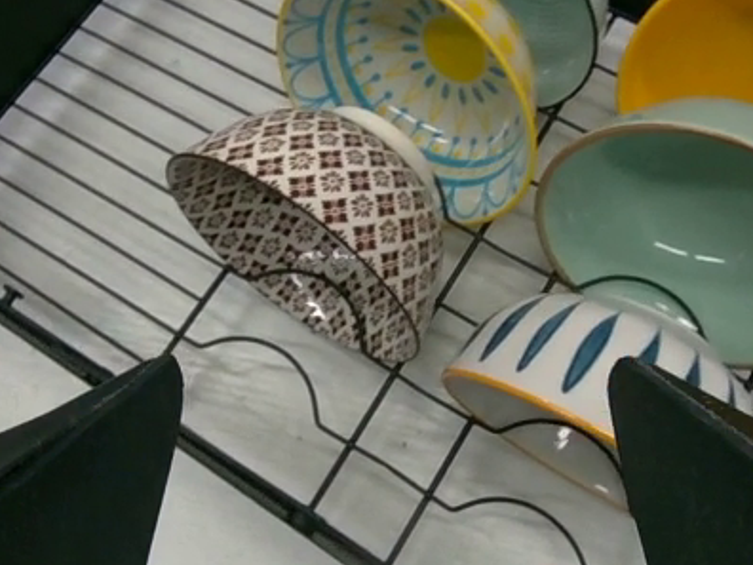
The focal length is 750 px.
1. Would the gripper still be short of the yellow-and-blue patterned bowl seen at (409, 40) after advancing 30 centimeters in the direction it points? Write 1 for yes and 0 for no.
0
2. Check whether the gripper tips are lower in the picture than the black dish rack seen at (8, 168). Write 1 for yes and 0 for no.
1.
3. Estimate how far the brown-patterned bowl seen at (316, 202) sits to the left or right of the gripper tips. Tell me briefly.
Around 2.5 centimeters left.
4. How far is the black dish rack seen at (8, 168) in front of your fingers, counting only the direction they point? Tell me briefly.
Estimated 21.0 centimeters.
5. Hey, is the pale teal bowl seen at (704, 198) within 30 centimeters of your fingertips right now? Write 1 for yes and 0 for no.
1
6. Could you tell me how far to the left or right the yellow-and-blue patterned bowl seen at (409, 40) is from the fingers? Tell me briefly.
Just about 0.5 centimeters right.
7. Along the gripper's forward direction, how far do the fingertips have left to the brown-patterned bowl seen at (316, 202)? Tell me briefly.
8.6 centimeters ahead.
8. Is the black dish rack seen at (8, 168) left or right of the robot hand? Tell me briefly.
Confirmed: left.
